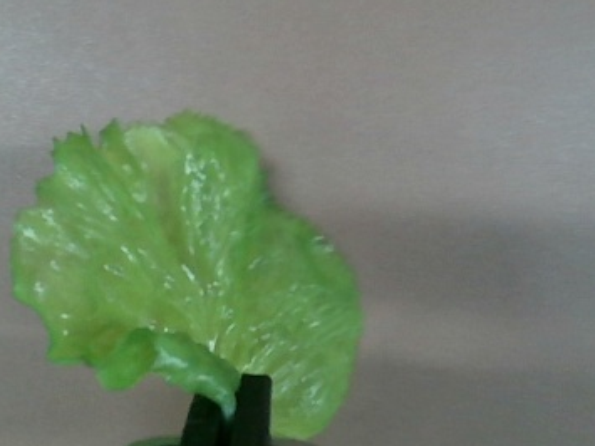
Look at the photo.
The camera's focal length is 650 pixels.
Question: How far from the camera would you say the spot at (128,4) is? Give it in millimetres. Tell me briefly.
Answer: The z-distance from the camera to the spot at (128,4) is 215 millimetres.

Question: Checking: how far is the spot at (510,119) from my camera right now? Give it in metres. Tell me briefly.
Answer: The camera sees the spot at (510,119) at a depth of 0.231 metres.

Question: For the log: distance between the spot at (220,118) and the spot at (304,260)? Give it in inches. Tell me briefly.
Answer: The straight-line distance between the spot at (220,118) and the spot at (304,260) is 2.4 inches.

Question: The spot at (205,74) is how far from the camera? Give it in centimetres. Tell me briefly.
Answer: The camera is separated from the spot at (205,74) by 21.9 centimetres.

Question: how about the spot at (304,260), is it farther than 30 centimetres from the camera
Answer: no

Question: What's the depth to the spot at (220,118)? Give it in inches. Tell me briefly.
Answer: The camera sees the spot at (220,118) at a depth of 8.7 inches.

